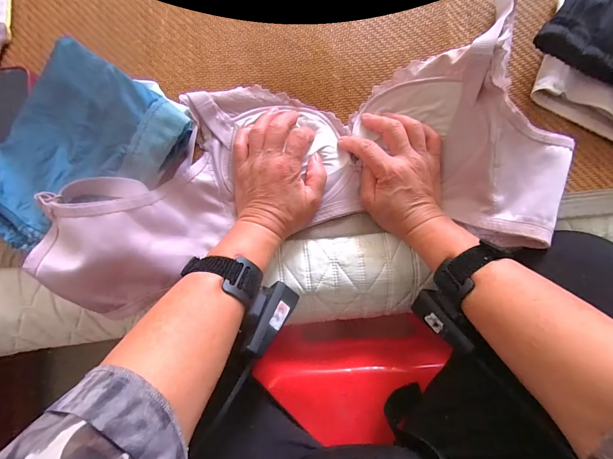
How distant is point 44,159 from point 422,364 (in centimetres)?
46.5

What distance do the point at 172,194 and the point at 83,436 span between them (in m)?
0.211

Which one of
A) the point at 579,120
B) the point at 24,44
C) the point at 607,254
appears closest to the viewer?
the point at 607,254

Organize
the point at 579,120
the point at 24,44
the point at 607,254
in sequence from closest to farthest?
1. the point at 607,254
2. the point at 579,120
3. the point at 24,44

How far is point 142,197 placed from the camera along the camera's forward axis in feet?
0.956

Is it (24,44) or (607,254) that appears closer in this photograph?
(607,254)

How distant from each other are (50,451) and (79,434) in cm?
1.2

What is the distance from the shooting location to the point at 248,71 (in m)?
0.339

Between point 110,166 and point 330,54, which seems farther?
point 330,54

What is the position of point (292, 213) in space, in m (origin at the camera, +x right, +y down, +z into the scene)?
(-0.013, -0.017, 0.315)

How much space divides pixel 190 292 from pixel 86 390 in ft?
0.274

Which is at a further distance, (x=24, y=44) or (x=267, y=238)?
(x=24, y=44)

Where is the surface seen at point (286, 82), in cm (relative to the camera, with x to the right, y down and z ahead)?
(-2.1, -16.4, 34.1)

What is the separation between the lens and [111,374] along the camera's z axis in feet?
0.623

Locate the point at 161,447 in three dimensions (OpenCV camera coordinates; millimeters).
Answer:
(-80, 121, 183)

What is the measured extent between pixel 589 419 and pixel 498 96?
0.254 m

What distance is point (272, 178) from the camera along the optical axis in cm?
30.9

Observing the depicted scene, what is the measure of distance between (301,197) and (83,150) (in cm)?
21.2

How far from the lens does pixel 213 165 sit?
33.7 centimetres

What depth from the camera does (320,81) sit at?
0.337 metres

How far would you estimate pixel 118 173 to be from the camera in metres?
0.297

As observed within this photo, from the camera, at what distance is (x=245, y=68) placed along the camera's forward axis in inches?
13.33

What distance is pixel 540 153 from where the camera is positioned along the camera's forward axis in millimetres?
301
